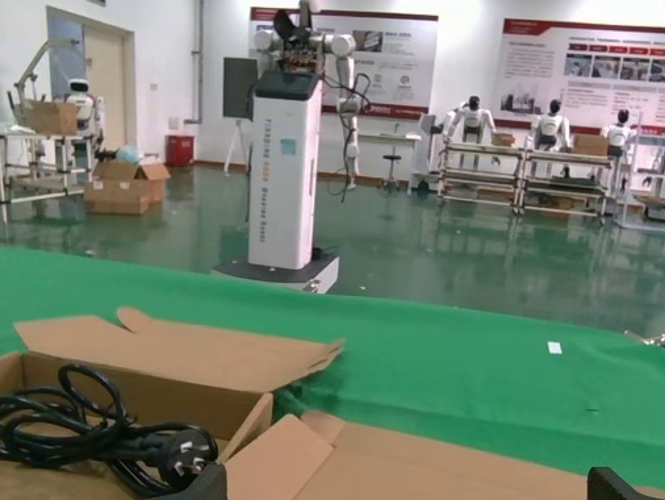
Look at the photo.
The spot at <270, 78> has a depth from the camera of 2.55 metres.
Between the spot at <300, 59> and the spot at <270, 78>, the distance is 0.18 metres.
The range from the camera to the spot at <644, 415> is 0.52 metres.
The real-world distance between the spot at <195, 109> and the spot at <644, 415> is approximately 7.57 metres.
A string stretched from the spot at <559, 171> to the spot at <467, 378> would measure 5.82 metres.
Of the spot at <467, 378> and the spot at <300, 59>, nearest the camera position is the spot at <467, 378>.
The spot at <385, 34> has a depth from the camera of 6.44 metres.
